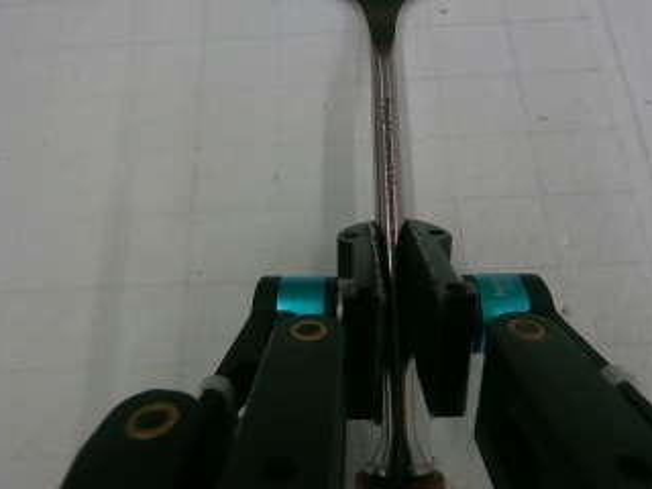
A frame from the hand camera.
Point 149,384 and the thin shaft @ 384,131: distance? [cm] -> 8.9 centimeters
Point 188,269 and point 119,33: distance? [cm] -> 8.5 centimeters
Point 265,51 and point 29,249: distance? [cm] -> 8.8 centimeters
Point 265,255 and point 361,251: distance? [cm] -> 3.9 centimeters
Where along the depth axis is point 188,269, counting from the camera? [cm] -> 11.8 centimeters
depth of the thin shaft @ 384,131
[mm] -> 123 millimeters
